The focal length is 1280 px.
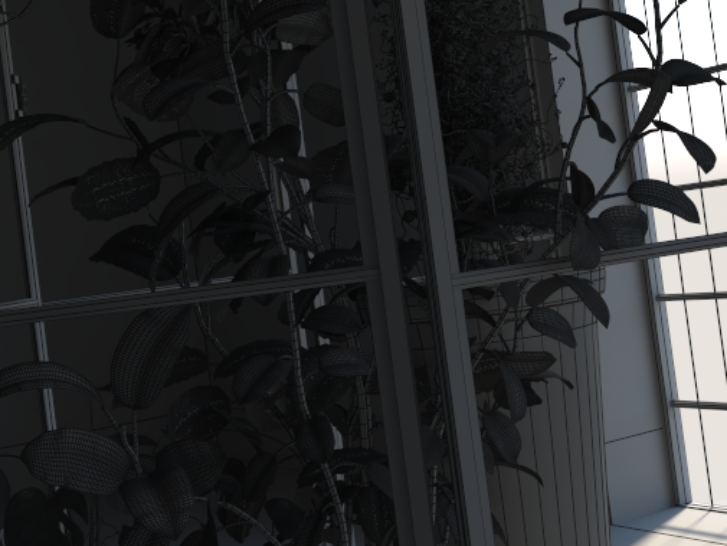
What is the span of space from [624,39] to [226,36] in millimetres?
3536

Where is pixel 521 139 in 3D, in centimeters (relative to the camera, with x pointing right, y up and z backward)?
(36, 30, -286)

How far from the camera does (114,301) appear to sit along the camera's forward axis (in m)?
1.79

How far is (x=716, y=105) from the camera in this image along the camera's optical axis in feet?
15.5

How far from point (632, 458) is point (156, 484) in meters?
3.56

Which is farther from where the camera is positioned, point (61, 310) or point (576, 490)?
point (576, 490)

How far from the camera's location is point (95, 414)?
7561 millimetres

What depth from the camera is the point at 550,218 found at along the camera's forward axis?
2410 millimetres

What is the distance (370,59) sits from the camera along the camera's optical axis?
5.66 ft

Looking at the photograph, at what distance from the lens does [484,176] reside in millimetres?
2769

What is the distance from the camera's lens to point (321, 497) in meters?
2.62

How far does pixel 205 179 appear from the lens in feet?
9.11

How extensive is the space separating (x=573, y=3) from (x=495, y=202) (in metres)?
2.71

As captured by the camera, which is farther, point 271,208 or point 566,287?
point 566,287

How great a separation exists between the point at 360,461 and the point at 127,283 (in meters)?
5.43

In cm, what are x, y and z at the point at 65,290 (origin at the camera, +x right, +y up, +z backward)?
(-174, -10, -749)

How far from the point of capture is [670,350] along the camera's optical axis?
5101mm

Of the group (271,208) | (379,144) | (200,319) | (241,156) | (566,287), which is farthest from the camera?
(200,319)

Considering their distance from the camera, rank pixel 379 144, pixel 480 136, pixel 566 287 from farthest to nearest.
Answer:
pixel 566 287 → pixel 480 136 → pixel 379 144

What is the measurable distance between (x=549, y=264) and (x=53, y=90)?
6.12m

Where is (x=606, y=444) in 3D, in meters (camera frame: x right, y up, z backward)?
(0.94, -0.66, -4.98)

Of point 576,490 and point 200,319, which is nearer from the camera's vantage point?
point 576,490

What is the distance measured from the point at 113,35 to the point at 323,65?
144 inches
